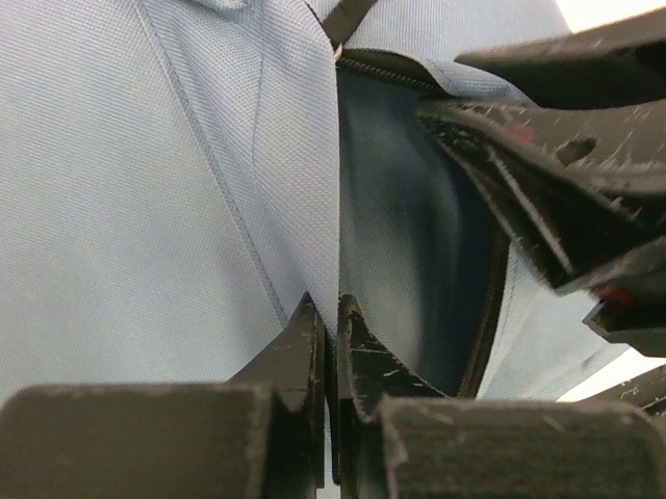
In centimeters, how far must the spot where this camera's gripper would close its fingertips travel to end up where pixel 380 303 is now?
4.7

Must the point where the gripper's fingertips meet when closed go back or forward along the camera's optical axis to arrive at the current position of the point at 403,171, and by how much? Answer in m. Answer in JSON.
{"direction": "forward", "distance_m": 0.034}

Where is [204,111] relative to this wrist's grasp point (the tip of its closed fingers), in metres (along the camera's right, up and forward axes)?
(-0.043, 0.066, 0.004)

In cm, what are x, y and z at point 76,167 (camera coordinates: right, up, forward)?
(-9.3, 3.0, 16.1)

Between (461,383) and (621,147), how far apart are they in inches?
5.53

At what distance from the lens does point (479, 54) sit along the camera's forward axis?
0.140 meters

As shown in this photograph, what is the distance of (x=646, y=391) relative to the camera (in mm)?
427

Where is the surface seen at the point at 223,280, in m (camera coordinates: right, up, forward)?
(-0.043, -0.012, 0.174)

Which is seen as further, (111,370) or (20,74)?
(111,370)

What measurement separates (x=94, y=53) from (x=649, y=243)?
0.571ft

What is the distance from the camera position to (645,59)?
10.2cm

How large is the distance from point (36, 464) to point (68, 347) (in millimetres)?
166

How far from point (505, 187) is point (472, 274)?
60 millimetres

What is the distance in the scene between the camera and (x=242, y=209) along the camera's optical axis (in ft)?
0.544

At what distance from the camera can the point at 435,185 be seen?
0.614 feet

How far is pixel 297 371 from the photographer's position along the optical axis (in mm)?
84

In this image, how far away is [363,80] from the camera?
16.4cm

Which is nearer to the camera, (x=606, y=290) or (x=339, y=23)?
(x=606, y=290)

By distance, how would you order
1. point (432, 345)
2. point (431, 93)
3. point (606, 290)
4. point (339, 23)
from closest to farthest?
1. point (606, 290)
2. point (431, 93)
3. point (339, 23)
4. point (432, 345)

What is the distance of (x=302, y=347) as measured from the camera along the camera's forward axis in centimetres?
9.7

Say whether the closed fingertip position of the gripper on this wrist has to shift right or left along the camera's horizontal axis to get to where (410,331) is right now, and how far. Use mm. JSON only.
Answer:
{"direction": "right", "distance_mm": 35}

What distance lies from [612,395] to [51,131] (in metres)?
0.472

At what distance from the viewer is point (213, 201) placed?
16.7 centimetres

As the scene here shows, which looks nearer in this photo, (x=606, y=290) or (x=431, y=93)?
(x=606, y=290)

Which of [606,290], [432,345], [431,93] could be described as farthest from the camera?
[432,345]

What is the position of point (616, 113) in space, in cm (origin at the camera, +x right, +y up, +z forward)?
(6.0, 2.9, 9.4)
